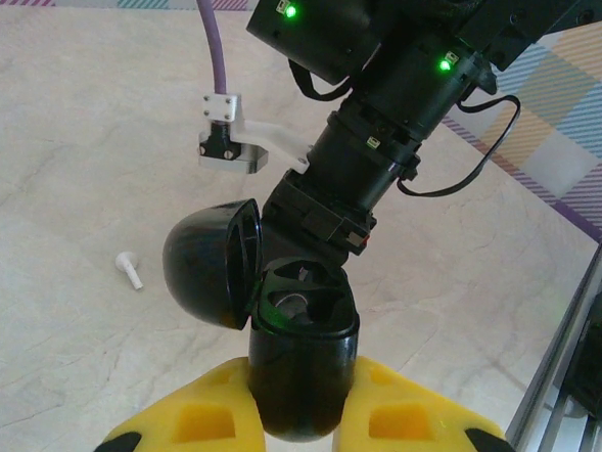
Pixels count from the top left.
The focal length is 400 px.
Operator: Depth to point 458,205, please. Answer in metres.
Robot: 0.54
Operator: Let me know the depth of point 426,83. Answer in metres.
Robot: 0.21
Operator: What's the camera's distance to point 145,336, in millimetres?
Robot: 275
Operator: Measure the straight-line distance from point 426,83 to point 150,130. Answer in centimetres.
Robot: 31
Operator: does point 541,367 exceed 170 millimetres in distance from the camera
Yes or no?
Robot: Yes
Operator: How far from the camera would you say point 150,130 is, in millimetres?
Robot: 427
